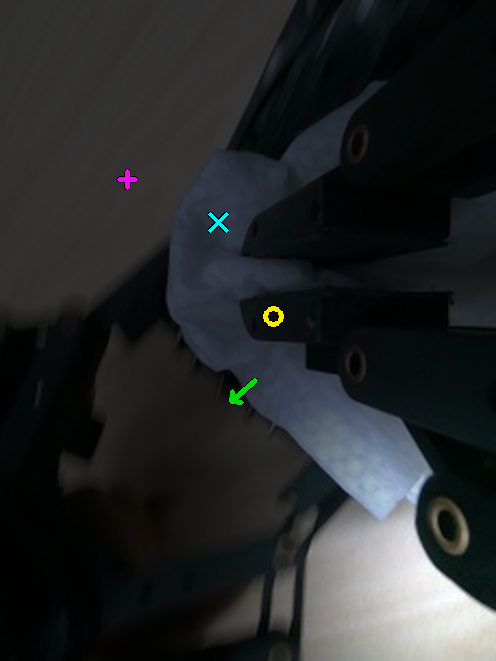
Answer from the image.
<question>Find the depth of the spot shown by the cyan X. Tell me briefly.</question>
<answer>Approximately 8.9 centimetres.</answer>
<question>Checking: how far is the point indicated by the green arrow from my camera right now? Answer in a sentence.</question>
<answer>That's 17.9 centimetres.</answer>
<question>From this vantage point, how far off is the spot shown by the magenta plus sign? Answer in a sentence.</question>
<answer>The depth is 20.2 centimetres.</answer>
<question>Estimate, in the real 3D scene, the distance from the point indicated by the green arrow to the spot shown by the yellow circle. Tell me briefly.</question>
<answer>Approximately 10.5 centimetres.</answer>
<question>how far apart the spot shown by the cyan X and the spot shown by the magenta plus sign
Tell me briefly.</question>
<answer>Estimated: 13.1 centimetres.</answer>
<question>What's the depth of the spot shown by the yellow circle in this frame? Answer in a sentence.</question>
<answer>It's about 7.9 centimetres away.</answer>
